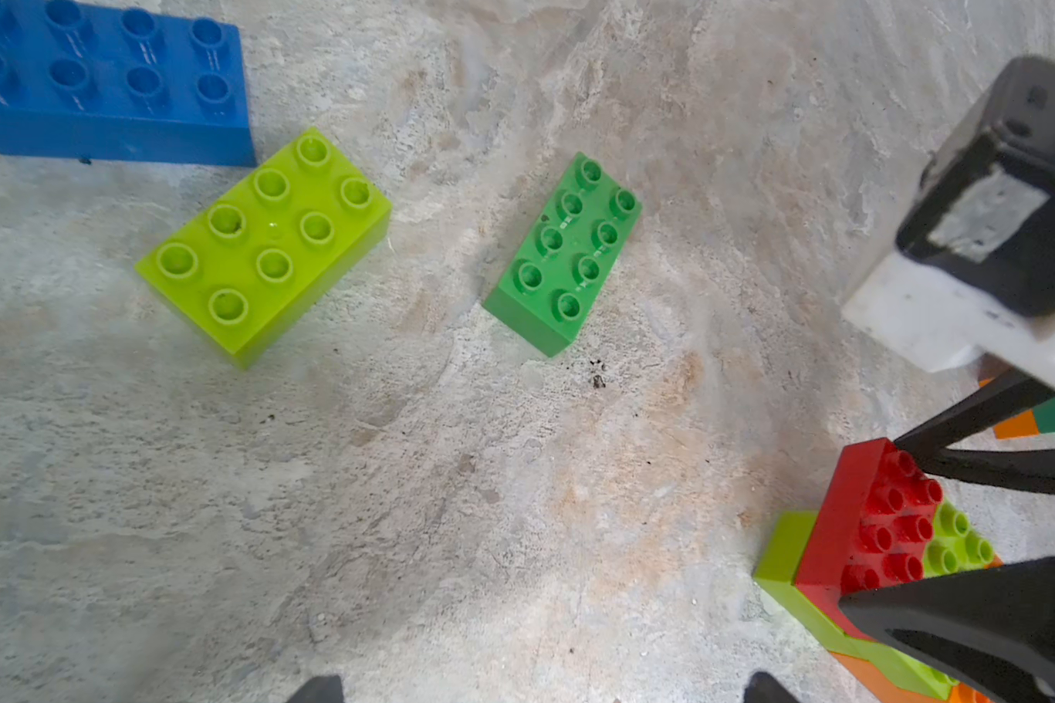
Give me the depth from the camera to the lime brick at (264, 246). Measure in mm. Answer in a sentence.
Relative to the camera, the lime brick at (264, 246) sits at a depth of 141 mm.
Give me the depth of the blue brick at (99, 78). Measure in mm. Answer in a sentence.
Relative to the camera, the blue brick at (99, 78) sits at a depth of 133 mm.
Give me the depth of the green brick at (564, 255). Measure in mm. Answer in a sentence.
Relative to the camera, the green brick at (564, 255) sits at a depth of 177 mm.
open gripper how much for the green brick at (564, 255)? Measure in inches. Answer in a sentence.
A grasp on the green brick at (564, 255) requires a jaw opening of about 1.2 in.
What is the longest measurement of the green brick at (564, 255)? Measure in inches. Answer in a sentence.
The object referred to as the green brick at (564, 255) is roughly 2.6 in long.
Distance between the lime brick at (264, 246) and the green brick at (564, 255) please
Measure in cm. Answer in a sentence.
Between the lime brick at (264, 246) and the green brick at (564, 255), the distance is 9.1 cm.
